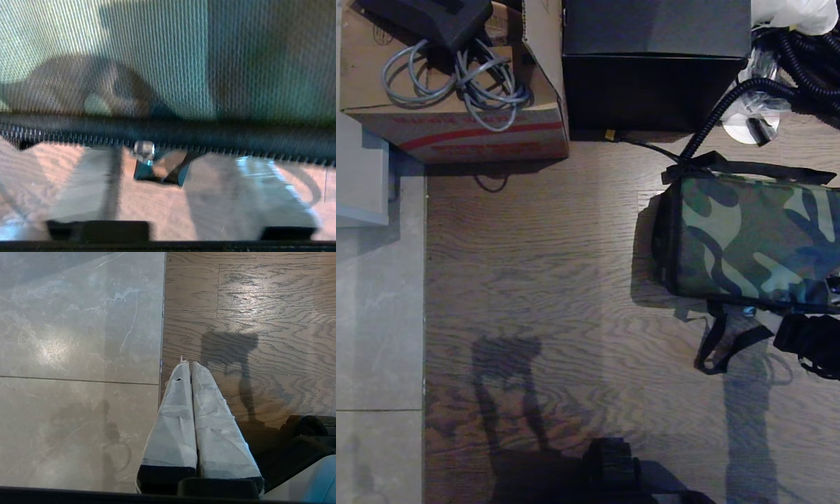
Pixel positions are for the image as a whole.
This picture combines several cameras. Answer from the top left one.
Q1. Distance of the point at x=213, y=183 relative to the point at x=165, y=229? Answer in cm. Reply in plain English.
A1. The direct distance between the point at x=165, y=229 and the point at x=213, y=183 works out to 12.3 centimeters.

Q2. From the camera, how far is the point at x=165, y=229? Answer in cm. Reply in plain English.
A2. The point at x=165, y=229 sits 33.8 centimeters from the camera.

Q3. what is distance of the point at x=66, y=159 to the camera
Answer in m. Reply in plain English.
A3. Measured from the camera, the point at x=66, y=159 is 0.339 meters away.

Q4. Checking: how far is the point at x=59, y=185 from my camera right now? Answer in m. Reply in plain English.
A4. In camera coordinates, the point at x=59, y=185 has a depth of 0.375 meters.

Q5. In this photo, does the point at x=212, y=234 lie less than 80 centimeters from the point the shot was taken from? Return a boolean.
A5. true

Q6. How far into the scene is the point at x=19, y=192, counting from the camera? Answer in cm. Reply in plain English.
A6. The point at x=19, y=192 is at a depth of 42.8 centimeters.

